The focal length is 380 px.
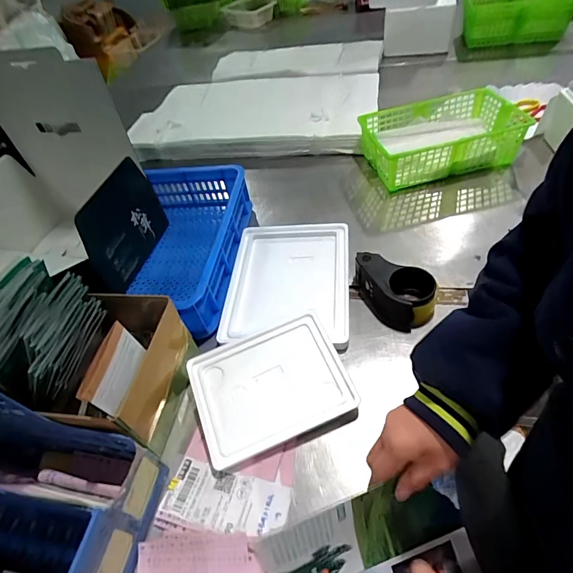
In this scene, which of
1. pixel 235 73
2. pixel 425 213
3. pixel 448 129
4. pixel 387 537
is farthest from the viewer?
pixel 235 73

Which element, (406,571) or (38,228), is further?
(38,228)

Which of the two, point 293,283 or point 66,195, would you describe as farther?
point 66,195

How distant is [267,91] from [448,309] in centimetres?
98.9

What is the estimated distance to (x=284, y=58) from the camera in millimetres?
1240

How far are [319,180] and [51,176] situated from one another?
24.37 inches

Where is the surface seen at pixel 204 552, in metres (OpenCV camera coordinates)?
(-0.101, 0.326, 0.471)

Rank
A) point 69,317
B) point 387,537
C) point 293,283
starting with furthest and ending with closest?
point 293,283, point 69,317, point 387,537

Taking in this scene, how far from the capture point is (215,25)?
4.804ft

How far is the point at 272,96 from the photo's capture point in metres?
1.316

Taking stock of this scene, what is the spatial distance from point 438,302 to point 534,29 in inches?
43.66

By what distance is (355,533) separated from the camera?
394 mm

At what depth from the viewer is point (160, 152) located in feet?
3.454

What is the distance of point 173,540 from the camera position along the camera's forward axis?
483mm

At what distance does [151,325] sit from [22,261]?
20.7cm

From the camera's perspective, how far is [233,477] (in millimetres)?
533

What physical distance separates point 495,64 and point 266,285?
1.126 m

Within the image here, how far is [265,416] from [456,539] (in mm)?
276

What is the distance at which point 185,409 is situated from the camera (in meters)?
0.623

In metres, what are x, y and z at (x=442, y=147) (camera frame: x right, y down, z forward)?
(0.333, -0.298, 0.823)

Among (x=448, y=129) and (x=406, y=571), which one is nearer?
(x=406, y=571)

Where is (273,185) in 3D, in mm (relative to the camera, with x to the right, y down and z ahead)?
(-32, -256, 973)

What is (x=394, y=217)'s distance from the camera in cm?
85.6
